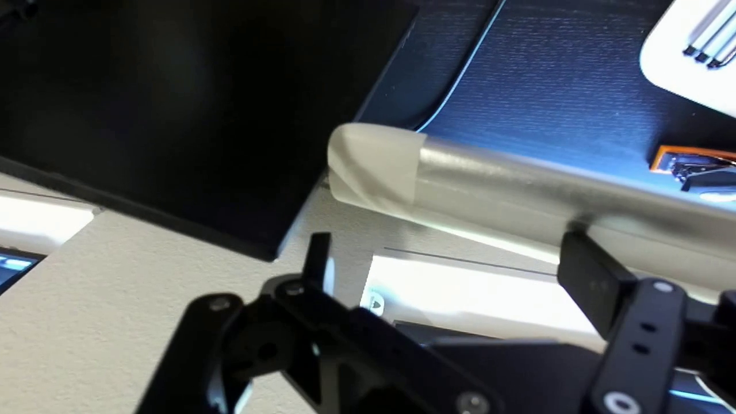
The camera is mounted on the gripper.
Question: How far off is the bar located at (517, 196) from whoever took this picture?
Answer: About 15.5 centimeters.

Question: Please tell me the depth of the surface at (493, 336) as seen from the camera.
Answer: About 66.0 centimeters.

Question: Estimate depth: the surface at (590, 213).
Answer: About 14.9 centimeters.

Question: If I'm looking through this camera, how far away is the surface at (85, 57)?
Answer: About 21.3 centimeters.

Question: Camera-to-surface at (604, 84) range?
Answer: About 46.7 centimeters.

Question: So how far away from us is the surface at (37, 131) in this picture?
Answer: About 17.0 centimeters.

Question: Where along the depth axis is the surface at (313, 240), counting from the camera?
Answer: About 14.8 centimeters.

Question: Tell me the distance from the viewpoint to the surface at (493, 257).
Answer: About 61.9 centimeters.

